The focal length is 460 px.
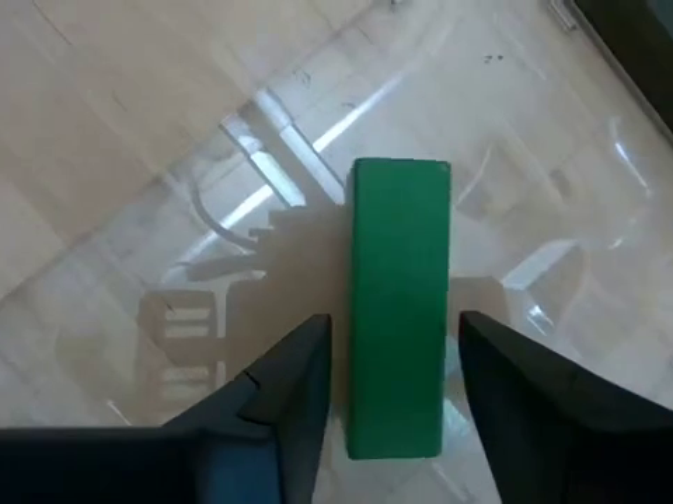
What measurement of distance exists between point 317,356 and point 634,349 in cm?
10.5

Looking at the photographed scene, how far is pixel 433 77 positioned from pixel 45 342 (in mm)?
130

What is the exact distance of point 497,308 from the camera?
132 mm

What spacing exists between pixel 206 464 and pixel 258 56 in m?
0.114

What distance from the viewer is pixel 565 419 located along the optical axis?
6.1cm

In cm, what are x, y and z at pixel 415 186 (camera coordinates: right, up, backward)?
(1.9, 1.6, -11.0)

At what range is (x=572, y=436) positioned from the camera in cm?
5.9

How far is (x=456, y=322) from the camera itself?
0.132 metres

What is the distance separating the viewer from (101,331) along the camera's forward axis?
126 mm

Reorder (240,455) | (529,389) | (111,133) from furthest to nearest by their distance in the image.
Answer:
1. (111,133)
2. (529,389)
3. (240,455)

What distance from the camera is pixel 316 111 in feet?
0.421

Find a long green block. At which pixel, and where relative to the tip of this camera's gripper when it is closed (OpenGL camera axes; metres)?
[398,282], offset (0.001, 0.012, -0.002)

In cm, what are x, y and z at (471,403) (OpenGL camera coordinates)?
(2.9, -3.3, -9.6)

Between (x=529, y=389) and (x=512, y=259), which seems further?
(x=512, y=259)

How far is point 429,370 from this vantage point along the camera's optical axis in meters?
0.110

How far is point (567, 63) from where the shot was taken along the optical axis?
0.437ft

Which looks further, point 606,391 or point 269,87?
point 269,87

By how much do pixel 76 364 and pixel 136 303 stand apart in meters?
0.023
